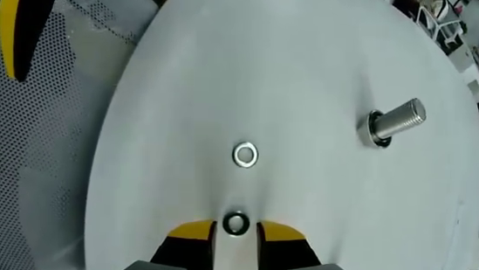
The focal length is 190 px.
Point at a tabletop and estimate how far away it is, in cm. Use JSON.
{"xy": [310, 43], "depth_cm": 16.0}
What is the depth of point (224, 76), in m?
0.149
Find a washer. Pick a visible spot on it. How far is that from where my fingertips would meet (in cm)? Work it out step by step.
Where the fingertips would meet: at (234, 226), depth ≈ 12.5 cm
Washer: at (235, 224), depth ≈ 12.2 cm
Forward = object depth - fingertip depth = 12.2 - 12.5 = -0.3 cm
Right of the fingertips ≈ 0.1 cm
Down from the fingertips ≈ -0.3 cm
Distance = sqrt(forward^2 + right^2 + down^2) = sqrt((-0.3)^2 + 0.1^2 + (-0.3)^2) = 0.4 cm
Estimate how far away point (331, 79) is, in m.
0.150
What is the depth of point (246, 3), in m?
0.174
